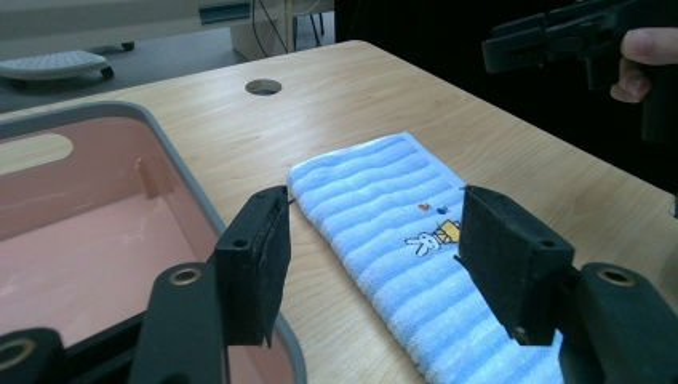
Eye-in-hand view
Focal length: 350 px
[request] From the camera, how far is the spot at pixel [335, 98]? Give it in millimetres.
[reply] 468
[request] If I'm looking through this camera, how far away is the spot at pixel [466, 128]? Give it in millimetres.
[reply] 436
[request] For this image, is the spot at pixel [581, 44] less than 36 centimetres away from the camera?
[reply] Yep
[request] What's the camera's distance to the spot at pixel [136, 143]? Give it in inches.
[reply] 10.6
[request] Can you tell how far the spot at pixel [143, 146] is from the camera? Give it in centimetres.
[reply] 27.0
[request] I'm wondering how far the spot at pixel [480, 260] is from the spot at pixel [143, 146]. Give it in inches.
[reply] 10.5
